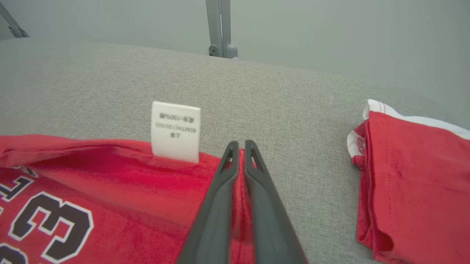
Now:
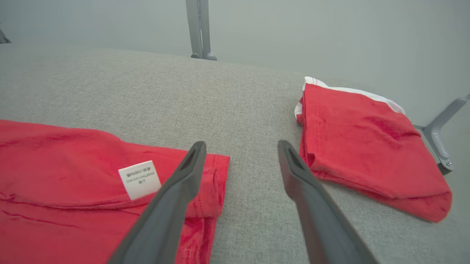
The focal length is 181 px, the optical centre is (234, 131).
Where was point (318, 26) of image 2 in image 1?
[365, 13]
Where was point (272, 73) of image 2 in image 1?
[312, 81]
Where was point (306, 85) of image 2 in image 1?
[370, 113]
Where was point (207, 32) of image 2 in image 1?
[228, 18]
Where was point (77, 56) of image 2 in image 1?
[79, 58]
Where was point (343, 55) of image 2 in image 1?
[392, 49]
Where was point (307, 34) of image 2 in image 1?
[349, 21]
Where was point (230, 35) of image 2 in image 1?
[254, 22]
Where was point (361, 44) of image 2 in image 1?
[417, 36]
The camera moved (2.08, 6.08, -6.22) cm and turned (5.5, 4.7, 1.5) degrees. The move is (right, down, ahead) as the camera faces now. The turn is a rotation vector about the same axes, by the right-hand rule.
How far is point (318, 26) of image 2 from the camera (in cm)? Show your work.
In image 1: (365, 13)
Lens distortion: too large to triangulate
Estimated depth ~ 52.0 cm
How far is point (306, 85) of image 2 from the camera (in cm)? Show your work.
In image 1: (370, 113)
Lens distortion: small
Corrected for the turn = (370, 113) rotated by (-5.5, -4.7, -1.5) degrees = (347, 128)
Shift in y = 128 - 85 = 43 px
Pixels from centre = 128 - 131 = -3 px
Depth = (focal length * move down - pixels from centre * move ahead) / shift = (181 * 6.08 - (-3) * (-6.22)) / 43 = (1100.48 - 18.66) / 43 = 1081.82 / 43 = 25.2 cm
